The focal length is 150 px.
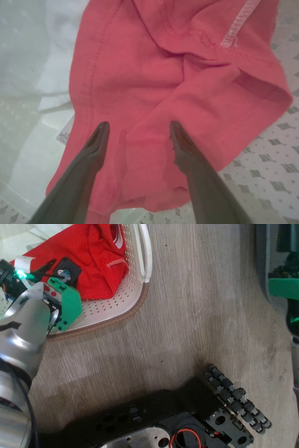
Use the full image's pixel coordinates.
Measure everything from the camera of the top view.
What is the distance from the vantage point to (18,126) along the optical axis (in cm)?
14.5

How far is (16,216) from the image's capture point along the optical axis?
0.480 ft

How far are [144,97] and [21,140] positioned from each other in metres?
0.135

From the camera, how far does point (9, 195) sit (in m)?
0.150

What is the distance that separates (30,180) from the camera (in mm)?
155

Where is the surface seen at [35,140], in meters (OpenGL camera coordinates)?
(-0.118, -0.030, -0.151)

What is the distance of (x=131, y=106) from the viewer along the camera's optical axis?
124mm

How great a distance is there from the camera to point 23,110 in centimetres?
14.2

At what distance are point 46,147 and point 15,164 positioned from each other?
1.48 inches

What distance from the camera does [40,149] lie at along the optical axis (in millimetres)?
153

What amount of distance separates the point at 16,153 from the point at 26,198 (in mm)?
51

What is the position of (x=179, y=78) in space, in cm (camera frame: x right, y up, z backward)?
(2.4, 2.7, -12.1)

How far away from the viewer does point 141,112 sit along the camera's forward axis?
0.411 ft

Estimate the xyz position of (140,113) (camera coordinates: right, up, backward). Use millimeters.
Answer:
(-8, -1, -125)

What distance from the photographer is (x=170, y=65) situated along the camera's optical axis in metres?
0.120
